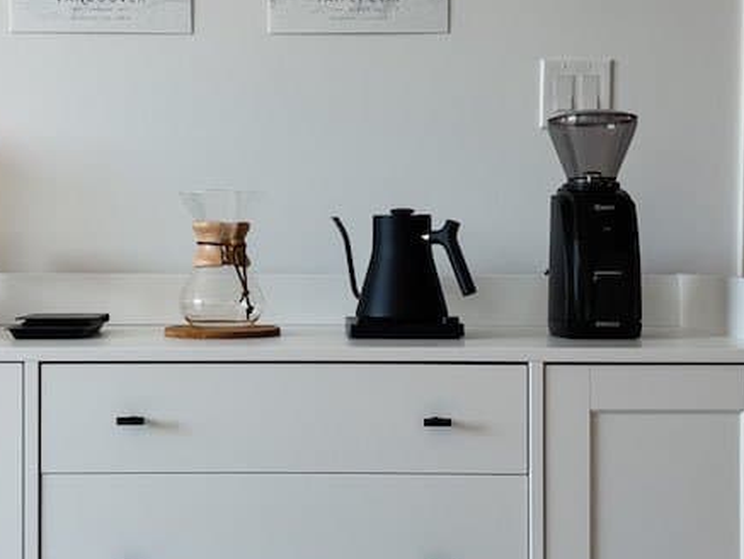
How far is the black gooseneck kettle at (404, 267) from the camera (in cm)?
198.7
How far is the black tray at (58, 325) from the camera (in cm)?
192.7
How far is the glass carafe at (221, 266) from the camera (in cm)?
203.9
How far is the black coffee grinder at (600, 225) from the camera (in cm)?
198.3
